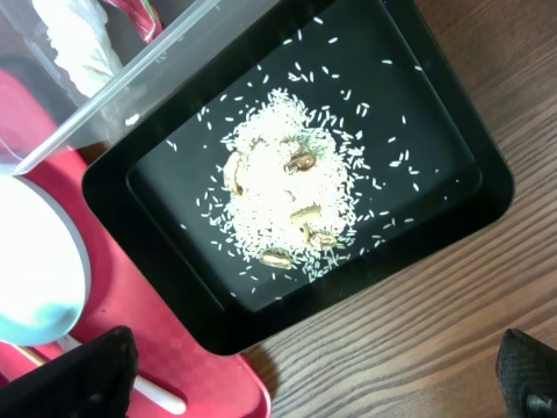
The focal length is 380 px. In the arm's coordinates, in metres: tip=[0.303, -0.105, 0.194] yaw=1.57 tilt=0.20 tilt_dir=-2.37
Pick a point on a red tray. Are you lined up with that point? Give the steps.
Red tray: at (216, 381)
Spot straight below the gripper: (354, 179)
Offset right in the picture ≈ -0.131 m
Offset up in the picture ≈ -0.209 m
Picture right, in the arm's axes = (cos(yaw), sin(yaw)) = (cos(1.57), sin(1.57)) = (0.001, 1.000)
Picture up, in the arm's axes = (-sin(yaw), cos(yaw)) = (-1.000, 0.001)
Move = offset right × picture right + offset up × picture up = -0.131 × (0.001, 1.000) + (-0.209) × (-1.000, 0.001) = (0.209, -0.131) m
Goal = tip + move = (0.303, -0.105) + (0.209, -0.131) = (0.512, -0.236) m
Length of the move = √(0.209² + (-0.131)²) = 0.247 m
Lined up (within 0.02 m)? 0.247 ≥ 0.02, so no
